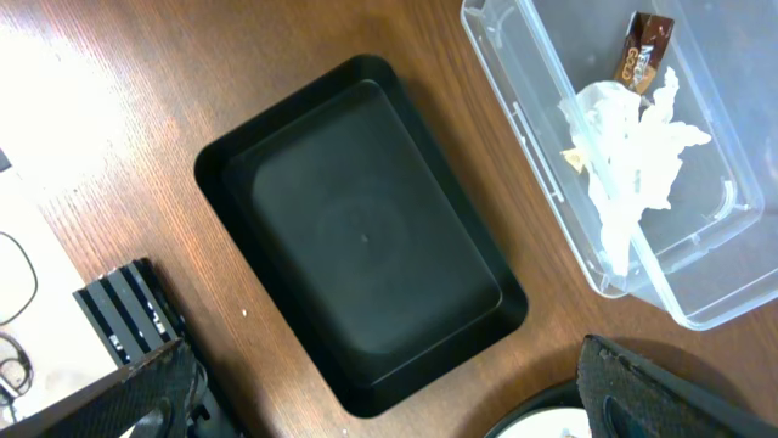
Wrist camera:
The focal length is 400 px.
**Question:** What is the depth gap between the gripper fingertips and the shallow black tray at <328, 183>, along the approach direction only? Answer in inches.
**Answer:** 10.7

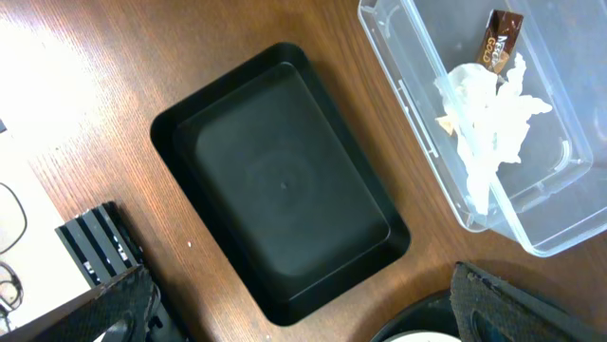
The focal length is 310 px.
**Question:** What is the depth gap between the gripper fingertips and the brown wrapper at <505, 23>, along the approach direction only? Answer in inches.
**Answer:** 12.8

